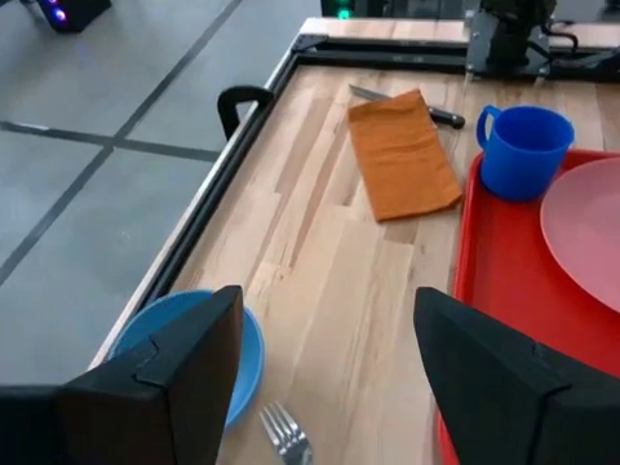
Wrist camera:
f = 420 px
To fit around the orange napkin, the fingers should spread 118 millimeters.
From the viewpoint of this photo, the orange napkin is 572 millimeters away.
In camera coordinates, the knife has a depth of 644 millimeters.
